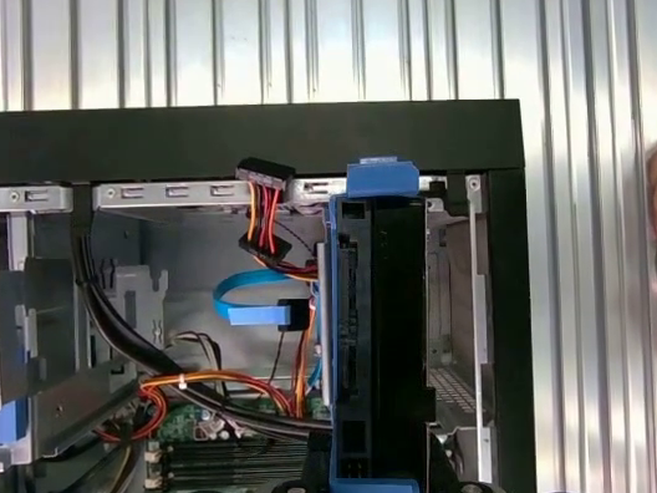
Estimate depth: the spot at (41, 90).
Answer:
42.3 cm
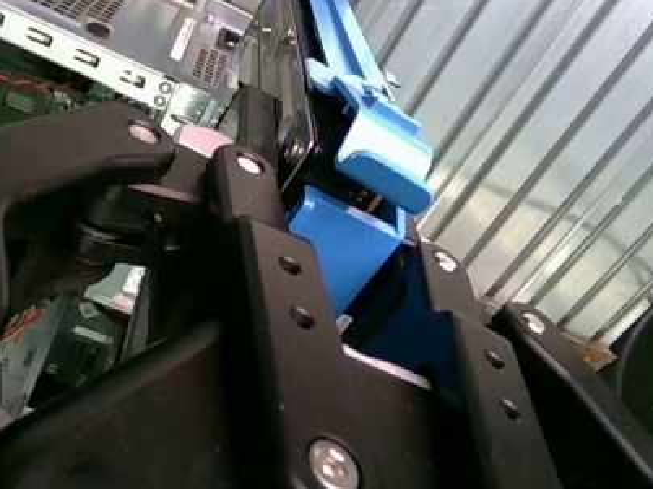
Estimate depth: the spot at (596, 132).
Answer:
50.7 cm
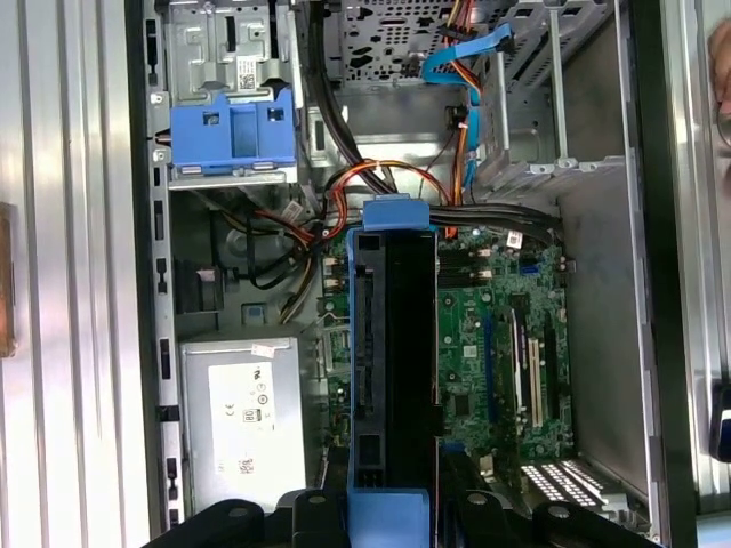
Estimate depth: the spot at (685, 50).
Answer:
48.4 cm
